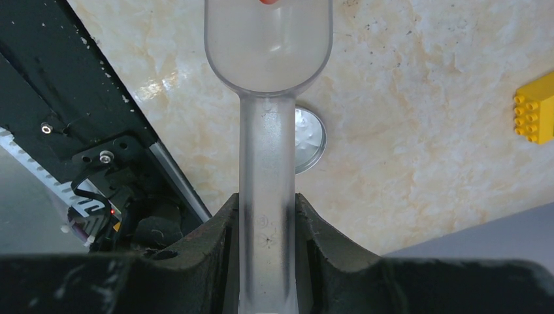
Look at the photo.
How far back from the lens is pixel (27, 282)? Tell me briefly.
The distance between the lens and pixel (27, 282) is 31 mm.
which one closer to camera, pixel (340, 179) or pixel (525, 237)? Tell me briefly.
Checking pixel (340, 179) against pixel (525, 237), the one with less depth is pixel (340, 179).
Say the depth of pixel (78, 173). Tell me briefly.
In this image, the depth of pixel (78, 173) is roughly 284 mm.
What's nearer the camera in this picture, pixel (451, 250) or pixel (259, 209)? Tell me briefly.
Of the two, pixel (451, 250) and pixel (259, 209), the one nearest the camera is pixel (259, 209).
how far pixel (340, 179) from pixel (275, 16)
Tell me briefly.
The real-world distance between pixel (340, 179) and pixel (275, 16) is approximately 263 mm.
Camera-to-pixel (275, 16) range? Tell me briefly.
Looking through the camera, pixel (275, 16) is about 114 mm away.
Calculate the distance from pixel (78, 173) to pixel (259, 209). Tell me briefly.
distance from pixel (78, 173) to pixel (259, 209) is roughly 252 mm
